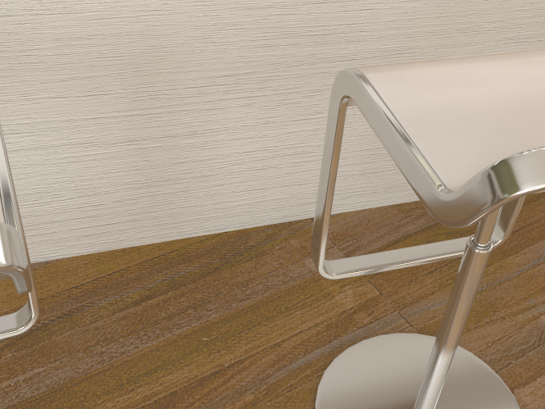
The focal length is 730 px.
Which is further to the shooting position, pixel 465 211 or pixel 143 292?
pixel 143 292

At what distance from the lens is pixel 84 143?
1522mm

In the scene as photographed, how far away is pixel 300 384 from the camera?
1.49m

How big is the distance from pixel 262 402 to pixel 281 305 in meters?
0.26

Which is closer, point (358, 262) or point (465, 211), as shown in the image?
point (465, 211)

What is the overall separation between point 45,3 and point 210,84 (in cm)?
36

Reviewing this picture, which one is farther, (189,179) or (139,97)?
(189,179)

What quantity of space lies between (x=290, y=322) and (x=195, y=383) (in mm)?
255

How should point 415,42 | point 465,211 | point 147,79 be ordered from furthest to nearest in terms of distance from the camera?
point 415,42 > point 147,79 > point 465,211

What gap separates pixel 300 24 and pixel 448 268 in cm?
70

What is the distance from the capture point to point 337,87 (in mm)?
1057

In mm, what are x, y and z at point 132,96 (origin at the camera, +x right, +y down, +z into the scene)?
(-284, -220, 1481)

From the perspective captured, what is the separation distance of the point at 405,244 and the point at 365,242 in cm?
10

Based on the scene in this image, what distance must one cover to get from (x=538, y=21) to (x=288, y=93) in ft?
2.02

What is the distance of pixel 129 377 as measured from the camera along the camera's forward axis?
147 centimetres

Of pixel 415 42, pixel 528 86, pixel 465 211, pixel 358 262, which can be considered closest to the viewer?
pixel 465 211

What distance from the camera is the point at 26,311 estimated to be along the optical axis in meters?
1.19

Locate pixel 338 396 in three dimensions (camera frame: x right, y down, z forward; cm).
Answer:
(13, 38, 146)

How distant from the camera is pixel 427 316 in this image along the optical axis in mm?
1641

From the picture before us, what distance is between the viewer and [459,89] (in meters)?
0.97

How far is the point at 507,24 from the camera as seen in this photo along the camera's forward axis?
5.39ft

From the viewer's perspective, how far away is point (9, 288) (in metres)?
1.63

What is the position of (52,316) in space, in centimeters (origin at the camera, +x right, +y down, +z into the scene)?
(-47, 24, 158)
